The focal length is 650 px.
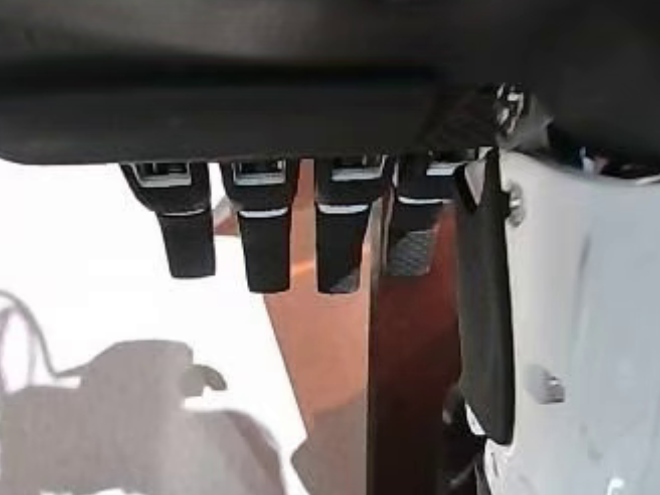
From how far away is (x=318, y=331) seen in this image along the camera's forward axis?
1.978 ft

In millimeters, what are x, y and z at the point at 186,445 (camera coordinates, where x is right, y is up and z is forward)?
(-118, -164, 520)

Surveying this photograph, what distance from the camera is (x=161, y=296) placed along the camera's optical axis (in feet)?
1.834

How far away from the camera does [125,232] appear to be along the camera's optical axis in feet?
1.865

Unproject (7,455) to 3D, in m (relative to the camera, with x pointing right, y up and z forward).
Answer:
(-0.244, -0.157, 0.468)

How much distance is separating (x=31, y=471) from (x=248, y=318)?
21.8 centimetres

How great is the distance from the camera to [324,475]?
55.5 centimetres

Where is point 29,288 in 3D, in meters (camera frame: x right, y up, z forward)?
(-0.244, -0.034, 0.520)

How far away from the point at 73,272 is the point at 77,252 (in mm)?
18

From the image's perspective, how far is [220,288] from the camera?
22.94 inches

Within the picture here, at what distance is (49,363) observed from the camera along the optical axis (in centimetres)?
50.4

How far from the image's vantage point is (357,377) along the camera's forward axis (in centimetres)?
60.1

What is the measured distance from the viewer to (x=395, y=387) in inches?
15.84

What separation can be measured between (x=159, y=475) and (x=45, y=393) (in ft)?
0.367

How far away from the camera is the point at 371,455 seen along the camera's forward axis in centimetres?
42.7
